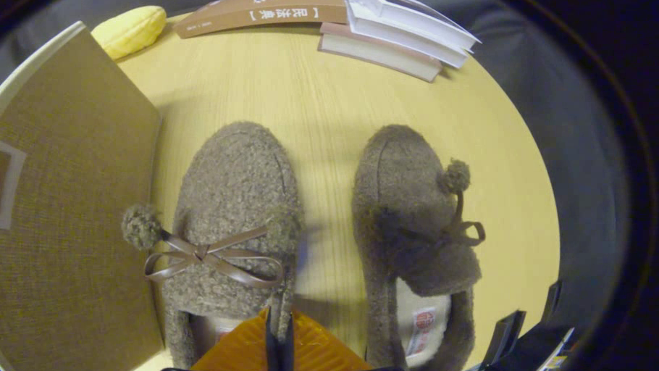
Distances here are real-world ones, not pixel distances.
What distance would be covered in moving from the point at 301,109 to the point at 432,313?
235 millimetres

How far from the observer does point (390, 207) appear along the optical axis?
14.3 centimetres

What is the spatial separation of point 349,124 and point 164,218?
0.668ft

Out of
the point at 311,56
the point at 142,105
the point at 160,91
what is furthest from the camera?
the point at 311,56

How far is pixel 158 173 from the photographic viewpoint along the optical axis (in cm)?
18.0

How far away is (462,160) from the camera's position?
0.252 m

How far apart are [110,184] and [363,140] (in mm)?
221

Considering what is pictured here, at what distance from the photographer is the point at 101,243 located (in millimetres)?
90

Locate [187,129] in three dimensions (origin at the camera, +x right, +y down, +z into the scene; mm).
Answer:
(-136, -71, 202)

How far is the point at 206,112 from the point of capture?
213 millimetres

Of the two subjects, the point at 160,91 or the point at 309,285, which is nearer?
the point at 309,285

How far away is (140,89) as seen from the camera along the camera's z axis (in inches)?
8.32

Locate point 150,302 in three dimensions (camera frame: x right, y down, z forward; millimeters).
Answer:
(-139, 102, 125)

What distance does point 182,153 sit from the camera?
0.630ft

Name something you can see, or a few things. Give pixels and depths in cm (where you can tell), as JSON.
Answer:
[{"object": "yellow cocoa-pod-shaped toy", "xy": [129, 30]}, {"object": "flat brown book", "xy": [263, 12]}, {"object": "storage box", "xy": [60, 226]}, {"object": "wooden table", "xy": [321, 96], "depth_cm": 24.6}]

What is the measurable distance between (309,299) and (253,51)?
1.113 ft

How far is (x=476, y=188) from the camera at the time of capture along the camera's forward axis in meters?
0.241

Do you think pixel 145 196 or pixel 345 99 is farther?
pixel 345 99
